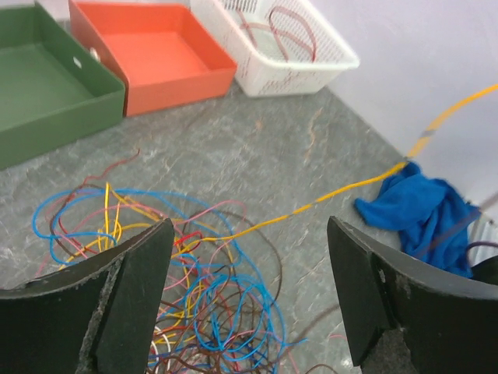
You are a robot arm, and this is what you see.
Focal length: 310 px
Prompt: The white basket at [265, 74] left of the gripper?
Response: No

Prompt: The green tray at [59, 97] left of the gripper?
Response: Yes

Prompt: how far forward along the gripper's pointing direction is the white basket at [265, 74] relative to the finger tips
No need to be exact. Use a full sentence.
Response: The forward distance from the fingertips along the gripper's pointing direction to the white basket at [265, 74] is 38 centimetres.

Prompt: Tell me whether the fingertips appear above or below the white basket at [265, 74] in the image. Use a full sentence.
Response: The fingertips appear below the white basket at [265, 74] in the image.

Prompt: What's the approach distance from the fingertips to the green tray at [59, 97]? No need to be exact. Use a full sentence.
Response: The forward distance from the fingertips along the gripper's pointing direction to the green tray at [59, 97] is 27 centimetres.

